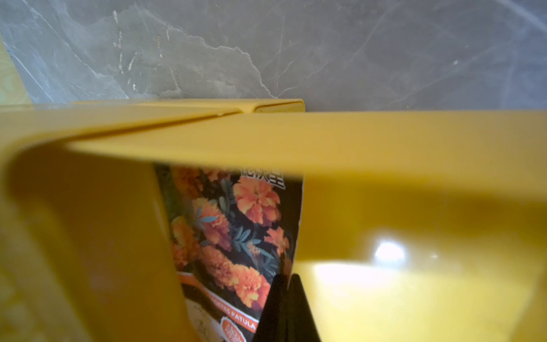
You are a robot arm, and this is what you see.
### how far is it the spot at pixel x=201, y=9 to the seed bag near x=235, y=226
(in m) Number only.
0.176

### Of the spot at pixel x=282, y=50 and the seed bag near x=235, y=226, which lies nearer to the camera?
seed bag near x=235, y=226

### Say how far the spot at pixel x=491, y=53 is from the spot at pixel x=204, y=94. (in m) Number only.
0.213

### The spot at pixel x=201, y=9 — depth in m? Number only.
0.176

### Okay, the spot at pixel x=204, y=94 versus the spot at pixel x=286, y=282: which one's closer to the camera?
spot at pixel x=286, y=282

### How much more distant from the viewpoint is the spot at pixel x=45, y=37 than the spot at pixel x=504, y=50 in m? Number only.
0.220

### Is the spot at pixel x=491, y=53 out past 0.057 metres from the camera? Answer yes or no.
yes

